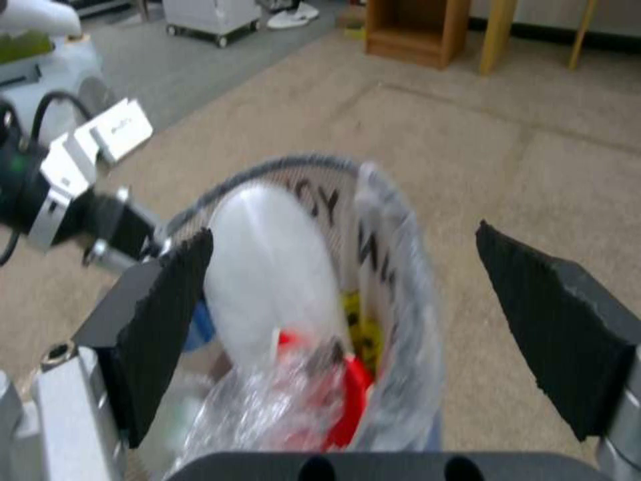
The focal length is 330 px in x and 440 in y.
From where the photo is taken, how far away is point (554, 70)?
1337 millimetres

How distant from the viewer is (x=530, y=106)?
118.4cm

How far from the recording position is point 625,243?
0.764 meters

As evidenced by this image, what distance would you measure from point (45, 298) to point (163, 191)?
0.378 m

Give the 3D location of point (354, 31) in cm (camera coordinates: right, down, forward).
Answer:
(17.4, -86.6, 178.5)

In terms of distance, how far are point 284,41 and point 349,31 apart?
382mm

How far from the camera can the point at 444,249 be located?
0.796 m

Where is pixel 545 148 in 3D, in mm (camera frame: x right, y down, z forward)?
(697, -218, 1017)

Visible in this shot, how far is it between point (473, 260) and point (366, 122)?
60.4 cm

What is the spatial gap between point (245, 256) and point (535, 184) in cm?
94.0

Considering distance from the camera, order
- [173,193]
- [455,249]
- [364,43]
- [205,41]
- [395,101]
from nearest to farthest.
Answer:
[455,249] < [173,193] < [395,101] < [364,43] < [205,41]

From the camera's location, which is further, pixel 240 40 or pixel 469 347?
pixel 240 40

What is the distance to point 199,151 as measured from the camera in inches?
46.85

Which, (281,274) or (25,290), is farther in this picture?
(25,290)

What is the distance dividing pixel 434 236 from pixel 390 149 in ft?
1.121

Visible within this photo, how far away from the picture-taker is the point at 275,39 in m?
1.953

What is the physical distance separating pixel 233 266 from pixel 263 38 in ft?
6.464

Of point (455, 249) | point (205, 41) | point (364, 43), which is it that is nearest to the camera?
point (455, 249)

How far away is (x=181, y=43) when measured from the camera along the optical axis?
2.074 metres

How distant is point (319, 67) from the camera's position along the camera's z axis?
5.195 feet

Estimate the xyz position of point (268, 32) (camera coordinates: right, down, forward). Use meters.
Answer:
(-0.342, -0.987, 2.047)

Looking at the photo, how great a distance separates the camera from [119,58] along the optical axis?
2.007 m

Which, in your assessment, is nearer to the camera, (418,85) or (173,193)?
(173,193)
